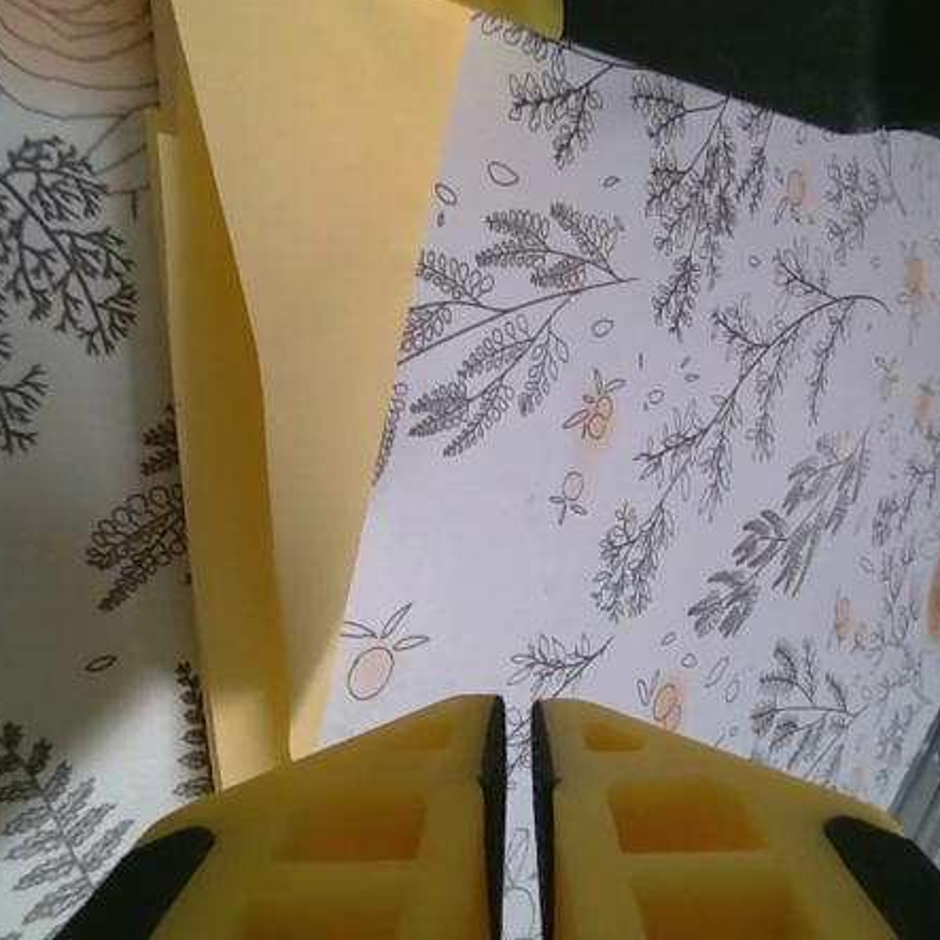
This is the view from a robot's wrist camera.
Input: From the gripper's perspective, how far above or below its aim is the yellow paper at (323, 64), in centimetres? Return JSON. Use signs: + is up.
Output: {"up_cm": 6.8}
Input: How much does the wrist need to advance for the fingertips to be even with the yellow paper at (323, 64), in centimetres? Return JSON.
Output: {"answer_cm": 4.7}
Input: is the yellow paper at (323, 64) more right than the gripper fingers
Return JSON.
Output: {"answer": false}
